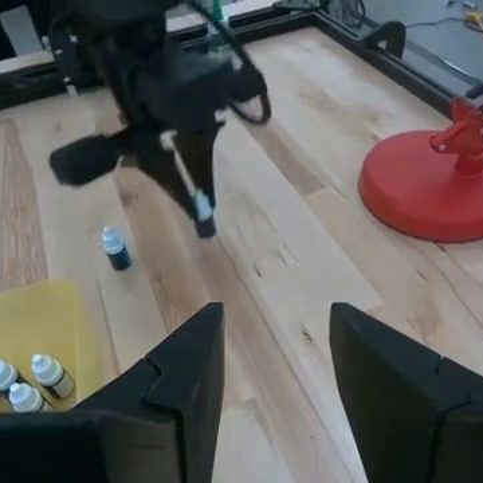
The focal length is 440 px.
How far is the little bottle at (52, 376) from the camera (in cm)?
33.0
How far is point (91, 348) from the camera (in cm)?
34.8
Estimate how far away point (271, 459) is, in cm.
28.8
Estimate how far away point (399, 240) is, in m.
0.406
